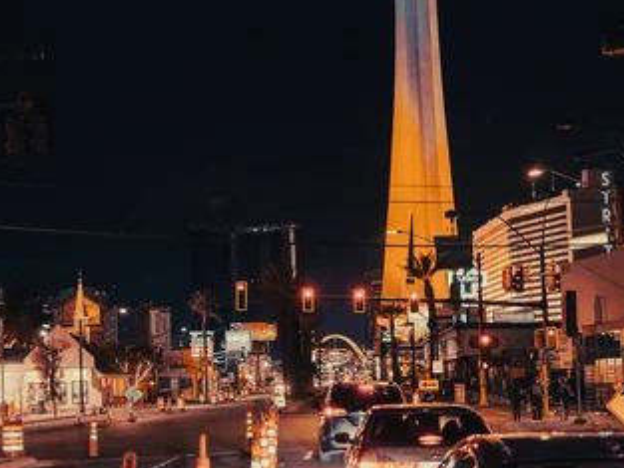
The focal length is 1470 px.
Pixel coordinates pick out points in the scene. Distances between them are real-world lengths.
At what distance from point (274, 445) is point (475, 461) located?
20.3m

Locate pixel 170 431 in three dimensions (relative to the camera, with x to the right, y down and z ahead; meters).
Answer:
(-5.39, 7.51, 55.72)

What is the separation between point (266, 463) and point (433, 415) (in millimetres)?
4409

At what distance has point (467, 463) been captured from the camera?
28.6 feet

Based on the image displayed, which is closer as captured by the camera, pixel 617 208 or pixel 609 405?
pixel 609 405

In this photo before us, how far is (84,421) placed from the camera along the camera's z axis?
74.4 meters

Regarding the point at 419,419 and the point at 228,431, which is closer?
the point at 419,419

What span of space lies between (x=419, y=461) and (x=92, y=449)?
21366mm

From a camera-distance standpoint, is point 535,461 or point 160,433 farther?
point 160,433

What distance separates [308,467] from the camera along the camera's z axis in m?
31.0

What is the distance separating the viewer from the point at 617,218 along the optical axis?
6177 centimetres

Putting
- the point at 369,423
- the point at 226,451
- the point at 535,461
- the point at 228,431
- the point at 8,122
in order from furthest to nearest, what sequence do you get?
the point at 228,431, the point at 226,451, the point at 8,122, the point at 369,423, the point at 535,461

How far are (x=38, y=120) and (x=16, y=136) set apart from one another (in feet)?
1.36

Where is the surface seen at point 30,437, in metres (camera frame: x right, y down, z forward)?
(-10.55, 7.63, 54.94)

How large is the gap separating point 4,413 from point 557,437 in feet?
222

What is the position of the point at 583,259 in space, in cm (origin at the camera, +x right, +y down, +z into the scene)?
(1261, 121, 6827)

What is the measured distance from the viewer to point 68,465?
1361 inches

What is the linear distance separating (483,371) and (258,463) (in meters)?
59.2

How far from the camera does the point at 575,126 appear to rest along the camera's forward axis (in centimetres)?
4520

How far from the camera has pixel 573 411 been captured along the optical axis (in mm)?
62074

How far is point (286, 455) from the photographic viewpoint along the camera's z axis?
35.7 metres

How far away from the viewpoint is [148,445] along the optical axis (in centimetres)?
4447

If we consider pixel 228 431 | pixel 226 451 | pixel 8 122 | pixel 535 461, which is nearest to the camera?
pixel 535 461
